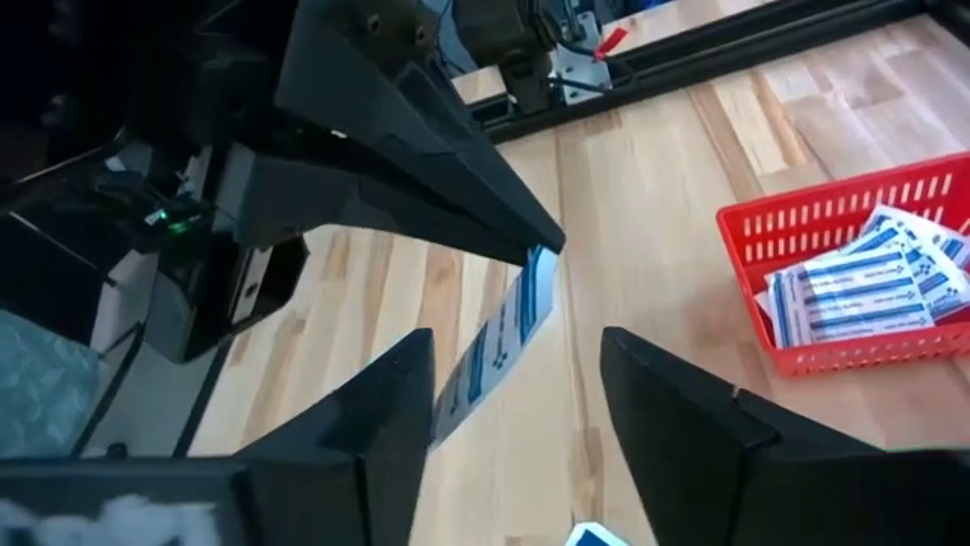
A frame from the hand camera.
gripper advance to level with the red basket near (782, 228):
0.227 meters.
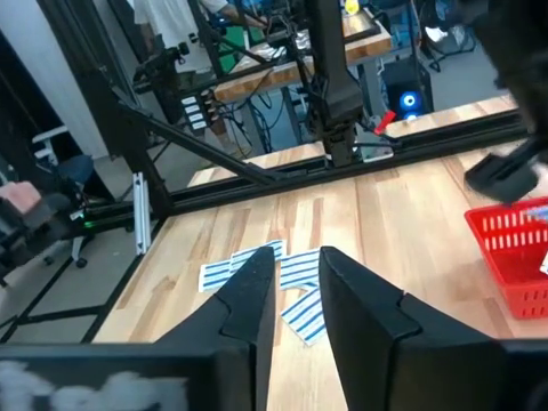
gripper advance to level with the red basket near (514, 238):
0.260 meters.
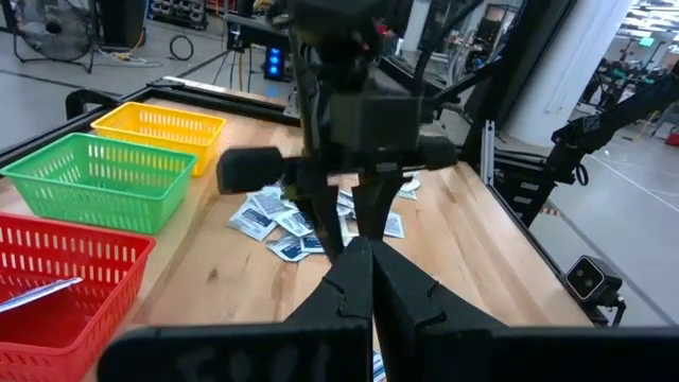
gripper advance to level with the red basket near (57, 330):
0.110 meters.
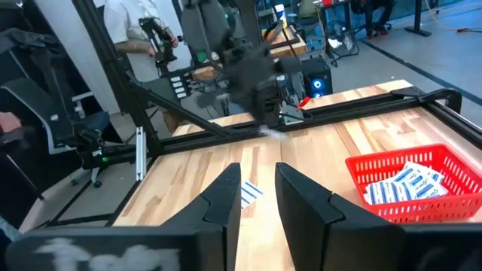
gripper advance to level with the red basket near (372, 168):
0.274 meters.
